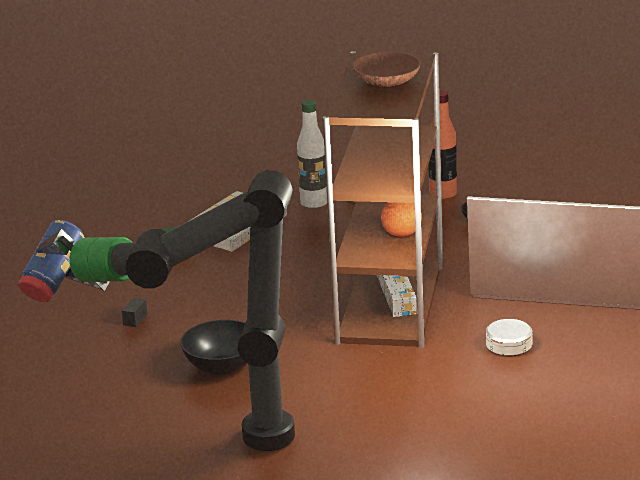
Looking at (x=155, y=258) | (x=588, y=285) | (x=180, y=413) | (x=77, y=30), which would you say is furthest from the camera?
(x=77, y=30)

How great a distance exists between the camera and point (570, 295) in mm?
3546

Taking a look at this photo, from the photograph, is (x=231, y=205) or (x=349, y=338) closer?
(x=231, y=205)

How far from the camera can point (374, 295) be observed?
360.1 cm

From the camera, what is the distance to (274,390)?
3128 millimetres

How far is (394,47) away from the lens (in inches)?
189.64

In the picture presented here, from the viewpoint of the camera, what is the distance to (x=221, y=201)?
398.1cm

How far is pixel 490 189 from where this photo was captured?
403.1 cm

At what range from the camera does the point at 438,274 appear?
3687 mm

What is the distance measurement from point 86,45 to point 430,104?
1.02m

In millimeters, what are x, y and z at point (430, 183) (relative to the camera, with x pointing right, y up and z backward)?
(238, 121, -4006)

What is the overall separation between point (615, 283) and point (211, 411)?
811 mm

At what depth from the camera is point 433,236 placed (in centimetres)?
384.4

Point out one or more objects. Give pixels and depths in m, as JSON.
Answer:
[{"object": "jar", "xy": [48, 266], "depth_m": 3.062}]

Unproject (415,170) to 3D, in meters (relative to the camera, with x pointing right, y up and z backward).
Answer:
(0.168, 0.122, -3.277)

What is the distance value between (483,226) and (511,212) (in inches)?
2.52

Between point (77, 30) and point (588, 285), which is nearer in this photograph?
point (588, 285)

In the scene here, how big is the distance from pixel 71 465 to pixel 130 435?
0.13 m
